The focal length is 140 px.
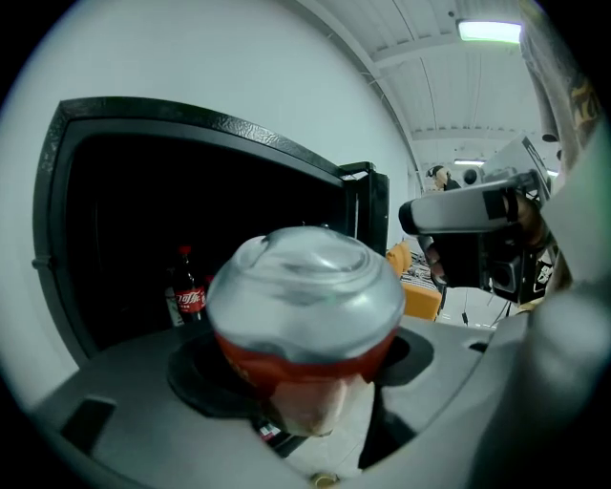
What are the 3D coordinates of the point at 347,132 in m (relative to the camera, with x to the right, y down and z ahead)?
(0.322, -0.867, 0.933)

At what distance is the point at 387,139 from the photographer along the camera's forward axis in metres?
1.615

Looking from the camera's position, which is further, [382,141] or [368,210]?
[382,141]

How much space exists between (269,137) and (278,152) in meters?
0.017

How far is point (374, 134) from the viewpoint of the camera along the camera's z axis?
1.300 m

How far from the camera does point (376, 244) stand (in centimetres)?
23.9

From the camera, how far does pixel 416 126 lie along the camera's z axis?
201.1 cm

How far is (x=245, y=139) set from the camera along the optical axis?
105mm

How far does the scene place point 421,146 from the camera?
259.4 cm

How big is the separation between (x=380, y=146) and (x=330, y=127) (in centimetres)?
105.8

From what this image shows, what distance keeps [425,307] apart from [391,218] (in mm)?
1417

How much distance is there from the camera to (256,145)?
0.371ft

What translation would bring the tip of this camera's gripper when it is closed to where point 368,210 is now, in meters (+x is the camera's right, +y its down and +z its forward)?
(0.097, -0.109, 0.118)

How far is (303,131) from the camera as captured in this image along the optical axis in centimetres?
64.5

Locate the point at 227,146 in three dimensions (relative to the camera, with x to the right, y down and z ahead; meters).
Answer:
(-0.064, -0.079, 0.096)

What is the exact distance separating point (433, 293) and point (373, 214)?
1114 mm

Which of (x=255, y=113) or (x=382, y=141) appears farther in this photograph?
(x=382, y=141)

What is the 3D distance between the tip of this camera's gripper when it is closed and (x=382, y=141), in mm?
2136

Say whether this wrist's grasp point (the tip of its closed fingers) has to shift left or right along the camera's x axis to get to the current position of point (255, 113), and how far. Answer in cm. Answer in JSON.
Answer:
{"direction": "left", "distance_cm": 22.1}

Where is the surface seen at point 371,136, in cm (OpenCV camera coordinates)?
(69.2, -114.3, 124.2)

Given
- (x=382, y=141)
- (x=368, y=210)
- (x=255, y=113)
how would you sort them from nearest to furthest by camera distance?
(x=368, y=210), (x=255, y=113), (x=382, y=141)

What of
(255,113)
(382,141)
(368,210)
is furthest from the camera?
(382,141)

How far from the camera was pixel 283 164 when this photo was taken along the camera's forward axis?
13.8 cm

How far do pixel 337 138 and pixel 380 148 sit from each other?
0.989 m

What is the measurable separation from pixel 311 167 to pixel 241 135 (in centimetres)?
9.1
